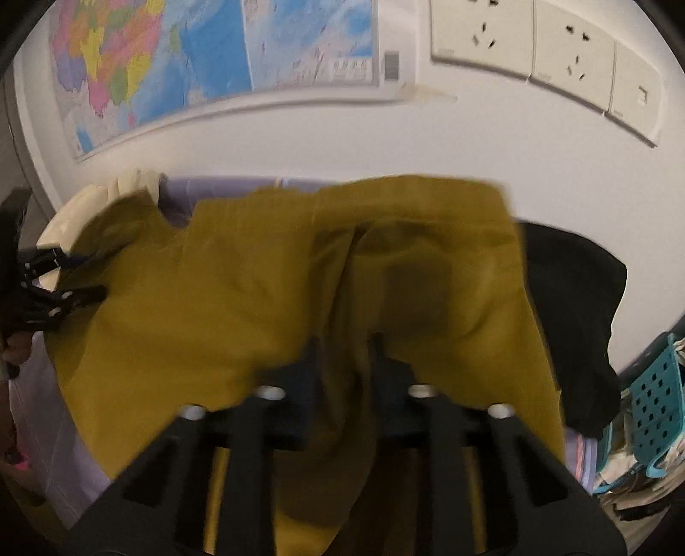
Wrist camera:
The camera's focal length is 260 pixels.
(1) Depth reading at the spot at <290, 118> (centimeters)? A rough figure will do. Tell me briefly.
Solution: Maybe 25 cm.
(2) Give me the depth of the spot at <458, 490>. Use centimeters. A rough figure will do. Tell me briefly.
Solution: About 4 cm.
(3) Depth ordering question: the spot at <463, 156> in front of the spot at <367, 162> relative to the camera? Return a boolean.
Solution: True
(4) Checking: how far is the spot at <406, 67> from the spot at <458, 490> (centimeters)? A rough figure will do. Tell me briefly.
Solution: About 27 cm, straight-line.
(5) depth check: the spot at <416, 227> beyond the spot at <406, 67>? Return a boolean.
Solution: False
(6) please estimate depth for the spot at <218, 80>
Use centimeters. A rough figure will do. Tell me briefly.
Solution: 22 cm from the camera.
